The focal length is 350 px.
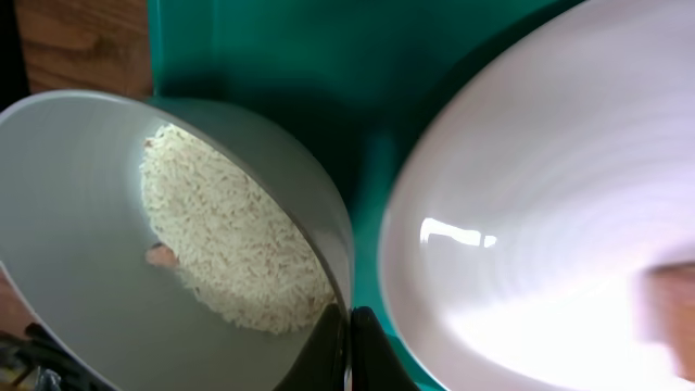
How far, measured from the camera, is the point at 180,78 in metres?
0.133

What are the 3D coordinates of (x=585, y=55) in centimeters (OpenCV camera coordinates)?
(6.8, -4.0, 9.9)

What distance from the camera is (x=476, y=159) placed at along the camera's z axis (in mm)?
123

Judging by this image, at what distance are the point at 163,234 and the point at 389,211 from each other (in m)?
0.094

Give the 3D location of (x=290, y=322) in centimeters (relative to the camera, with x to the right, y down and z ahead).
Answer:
(-2.4, 5.2, 14.6)

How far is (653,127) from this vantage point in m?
0.108

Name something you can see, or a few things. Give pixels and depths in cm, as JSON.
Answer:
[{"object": "loose white rice grains", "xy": [235, 255], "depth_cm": 14.2}, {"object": "round white bowl", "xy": [88, 217], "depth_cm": 12.6}]

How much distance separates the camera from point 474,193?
13.0cm

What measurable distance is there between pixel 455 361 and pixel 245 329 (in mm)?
94

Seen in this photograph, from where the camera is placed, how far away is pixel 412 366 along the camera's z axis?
6.80 inches

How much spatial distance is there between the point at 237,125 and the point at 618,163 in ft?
0.396

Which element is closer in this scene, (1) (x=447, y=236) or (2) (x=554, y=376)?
(1) (x=447, y=236)

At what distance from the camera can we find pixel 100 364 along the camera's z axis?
0.124m

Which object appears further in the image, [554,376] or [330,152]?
[554,376]

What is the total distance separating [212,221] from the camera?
0.138 meters

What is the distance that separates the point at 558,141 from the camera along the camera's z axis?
11.6cm

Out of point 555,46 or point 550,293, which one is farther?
point 550,293

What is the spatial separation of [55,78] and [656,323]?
0.276 m
